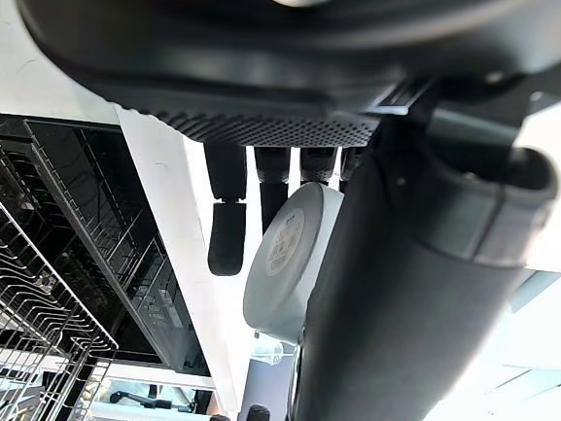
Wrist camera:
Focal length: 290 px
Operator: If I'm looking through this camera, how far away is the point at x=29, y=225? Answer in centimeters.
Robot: ~36.2 cm
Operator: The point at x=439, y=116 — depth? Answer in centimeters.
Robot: ~4.3 cm
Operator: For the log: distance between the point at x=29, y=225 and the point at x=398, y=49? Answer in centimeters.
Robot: ~45.4 cm
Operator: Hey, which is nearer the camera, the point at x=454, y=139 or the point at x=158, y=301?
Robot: The point at x=454, y=139
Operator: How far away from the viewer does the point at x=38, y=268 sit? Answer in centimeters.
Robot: ~41.5 cm
